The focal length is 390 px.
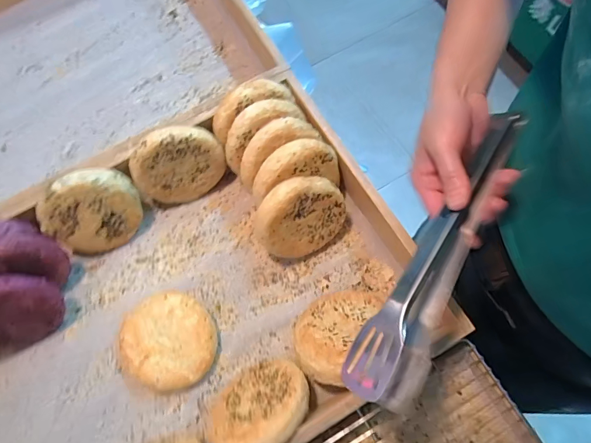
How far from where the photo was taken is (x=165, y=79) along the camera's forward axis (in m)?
0.63

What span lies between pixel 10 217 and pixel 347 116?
1.28 metres

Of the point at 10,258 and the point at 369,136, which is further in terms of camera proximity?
the point at 369,136

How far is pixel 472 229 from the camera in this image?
331mm

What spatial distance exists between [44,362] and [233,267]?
268mm

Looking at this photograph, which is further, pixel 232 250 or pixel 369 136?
pixel 369 136

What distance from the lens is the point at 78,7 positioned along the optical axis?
0.70 m

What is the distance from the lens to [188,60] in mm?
646

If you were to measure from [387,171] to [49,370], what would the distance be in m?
1.22

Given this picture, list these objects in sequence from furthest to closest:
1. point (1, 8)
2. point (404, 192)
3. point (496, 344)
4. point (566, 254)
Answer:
point (404, 192)
point (1, 8)
point (496, 344)
point (566, 254)

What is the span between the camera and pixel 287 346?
49.3cm

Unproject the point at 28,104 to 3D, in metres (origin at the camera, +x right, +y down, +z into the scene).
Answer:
(-0.436, -0.192, 0.631)

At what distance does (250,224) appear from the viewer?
546 mm

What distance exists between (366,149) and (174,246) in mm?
1082

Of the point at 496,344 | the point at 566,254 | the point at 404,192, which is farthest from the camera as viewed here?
the point at 404,192

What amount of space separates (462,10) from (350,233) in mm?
290

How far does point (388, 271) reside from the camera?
514mm

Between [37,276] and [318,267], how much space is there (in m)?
0.34

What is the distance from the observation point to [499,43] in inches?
13.67

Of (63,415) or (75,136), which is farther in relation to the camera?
(75,136)

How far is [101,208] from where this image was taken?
48.3cm

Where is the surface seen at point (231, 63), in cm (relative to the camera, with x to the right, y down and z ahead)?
(-10.6, -26.2, 64.0)

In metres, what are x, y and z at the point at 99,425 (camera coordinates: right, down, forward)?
(-0.237, 0.247, 0.470)
